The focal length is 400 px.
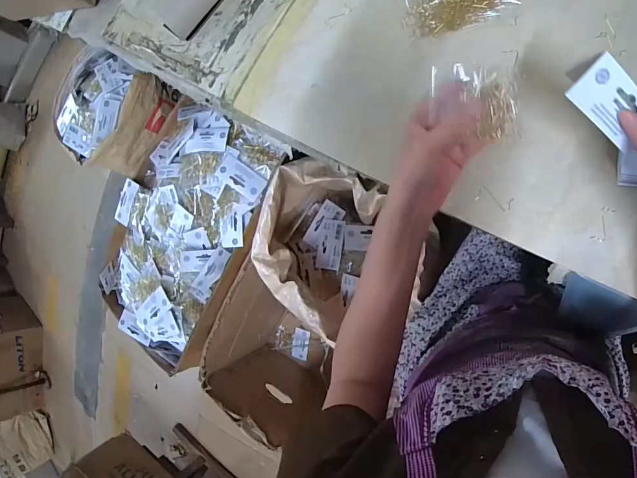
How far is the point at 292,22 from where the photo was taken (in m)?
0.467

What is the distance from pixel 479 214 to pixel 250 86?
1.068ft

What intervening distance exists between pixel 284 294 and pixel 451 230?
0.310 m

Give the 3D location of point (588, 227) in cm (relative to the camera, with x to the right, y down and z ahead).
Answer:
(27.6, -0.6, 34.2)

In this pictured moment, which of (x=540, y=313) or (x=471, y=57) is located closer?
(x=471, y=57)

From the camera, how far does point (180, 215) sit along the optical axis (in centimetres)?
79.3

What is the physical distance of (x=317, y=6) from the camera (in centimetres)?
45.5

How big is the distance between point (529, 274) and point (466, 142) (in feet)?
1.013

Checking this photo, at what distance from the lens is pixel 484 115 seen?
1.090 ft

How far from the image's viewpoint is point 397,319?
39.4 cm

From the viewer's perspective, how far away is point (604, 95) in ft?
0.758

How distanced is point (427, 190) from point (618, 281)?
23.3 centimetres

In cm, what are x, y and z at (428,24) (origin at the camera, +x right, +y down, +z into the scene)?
(11.2, -24.4, 39.2)

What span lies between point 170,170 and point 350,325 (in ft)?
1.951

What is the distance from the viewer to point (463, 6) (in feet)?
1.218

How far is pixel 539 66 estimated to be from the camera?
1.172 feet

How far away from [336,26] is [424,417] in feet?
1.433

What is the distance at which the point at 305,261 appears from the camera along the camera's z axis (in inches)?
33.38

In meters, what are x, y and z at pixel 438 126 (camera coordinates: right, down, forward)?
(0.109, -0.105, 0.346)
